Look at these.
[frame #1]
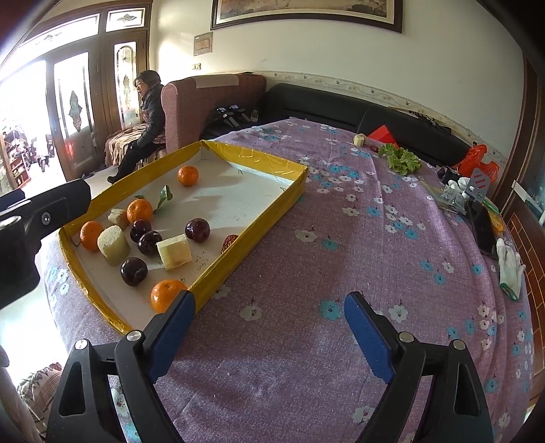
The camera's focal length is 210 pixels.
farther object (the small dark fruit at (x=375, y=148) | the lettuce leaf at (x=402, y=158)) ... the small dark fruit
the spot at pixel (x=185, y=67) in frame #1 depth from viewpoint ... 1.853 metres
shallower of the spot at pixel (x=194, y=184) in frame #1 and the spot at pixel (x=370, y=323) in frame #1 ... the spot at pixel (x=370, y=323) in frame #1
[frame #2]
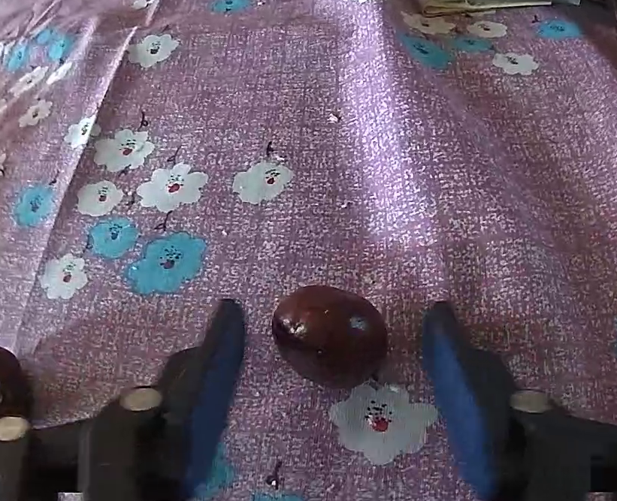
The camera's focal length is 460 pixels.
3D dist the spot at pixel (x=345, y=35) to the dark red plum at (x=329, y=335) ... 0.141 metres
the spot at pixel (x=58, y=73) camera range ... 0.213 metres
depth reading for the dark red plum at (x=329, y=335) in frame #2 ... 0.108 metres
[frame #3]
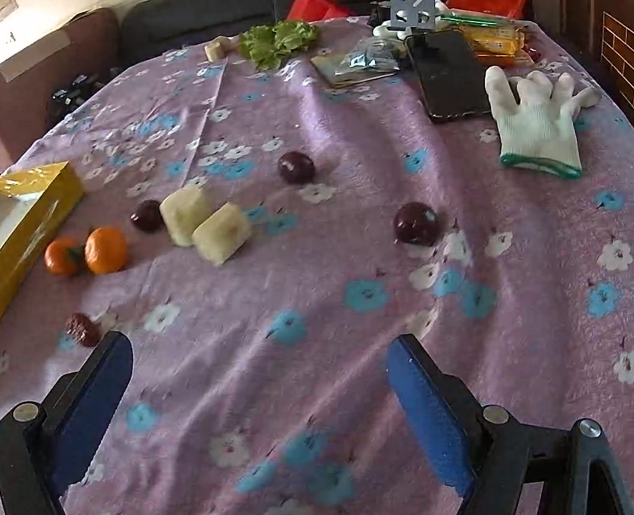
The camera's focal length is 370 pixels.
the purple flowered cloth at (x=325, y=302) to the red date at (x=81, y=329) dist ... 0.158 metres
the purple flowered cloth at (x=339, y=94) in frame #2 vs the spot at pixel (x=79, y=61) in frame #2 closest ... the purple flowered cloth at (x=339, y=94) in frame #2
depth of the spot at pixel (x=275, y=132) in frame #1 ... 0.551 metres
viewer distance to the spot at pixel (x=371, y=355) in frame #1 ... 0.071 metres
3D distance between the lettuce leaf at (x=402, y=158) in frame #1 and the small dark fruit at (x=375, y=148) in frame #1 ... 0.101 metres
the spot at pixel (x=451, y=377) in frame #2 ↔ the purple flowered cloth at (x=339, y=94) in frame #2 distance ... 0.125 metres
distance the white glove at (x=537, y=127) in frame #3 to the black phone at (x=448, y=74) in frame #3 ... 0.136 metres
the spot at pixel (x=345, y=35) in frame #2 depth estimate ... 0.188 metres
